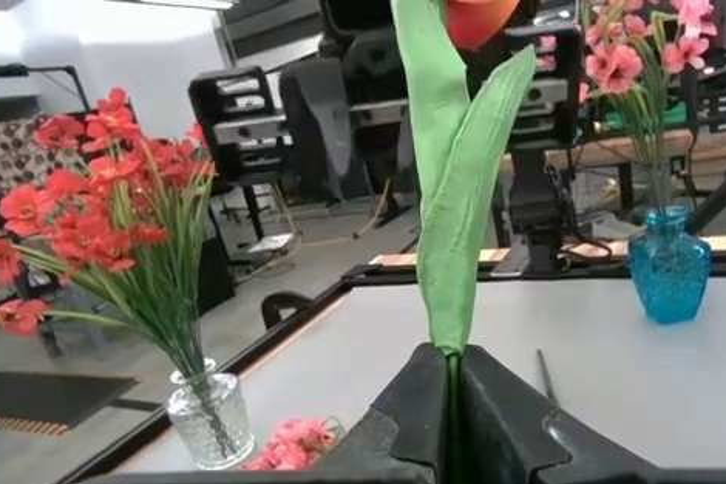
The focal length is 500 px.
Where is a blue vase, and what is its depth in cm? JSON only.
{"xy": [669, 254], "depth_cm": 54.7}
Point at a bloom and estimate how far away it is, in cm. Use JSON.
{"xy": [17, 314], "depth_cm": 32.6}
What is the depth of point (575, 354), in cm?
55.5
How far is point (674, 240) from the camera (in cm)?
54.9
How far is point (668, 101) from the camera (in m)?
0.477
